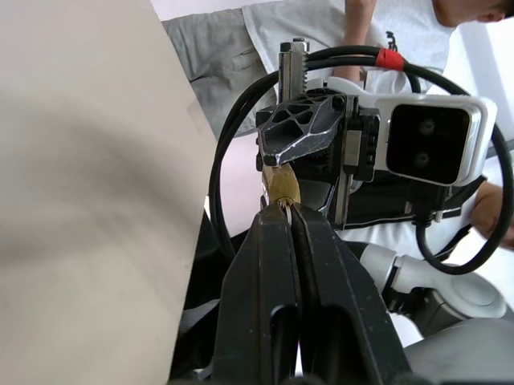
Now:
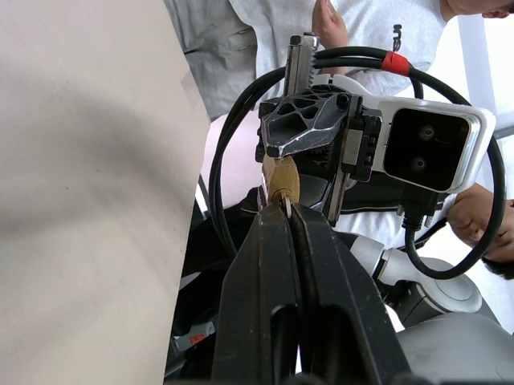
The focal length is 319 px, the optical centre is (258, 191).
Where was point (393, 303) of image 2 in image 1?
[411, 313]
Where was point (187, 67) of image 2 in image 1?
[193, 92]
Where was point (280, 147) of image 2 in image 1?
moved
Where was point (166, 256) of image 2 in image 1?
[170, 273]
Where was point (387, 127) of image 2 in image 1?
moved
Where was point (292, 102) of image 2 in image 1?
moved
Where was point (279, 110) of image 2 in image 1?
moved
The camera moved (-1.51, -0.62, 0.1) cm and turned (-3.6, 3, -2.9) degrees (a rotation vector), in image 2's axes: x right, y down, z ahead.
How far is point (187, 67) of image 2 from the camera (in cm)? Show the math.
Match in image 1: (193, 92)
Lens distortion: small
With the camera's turn undone = (193, 92) rotated by (3.6, -3, 2.9) degrees = (180, 64)
Shift in x = 180 - 187 = -7 px, too small to triangulate
Estimated depth ≈ 64.3 cm
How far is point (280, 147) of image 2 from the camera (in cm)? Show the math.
Match in image 1: it moved, so can't triangulate
Estimated depth ≈ 10.6 cm
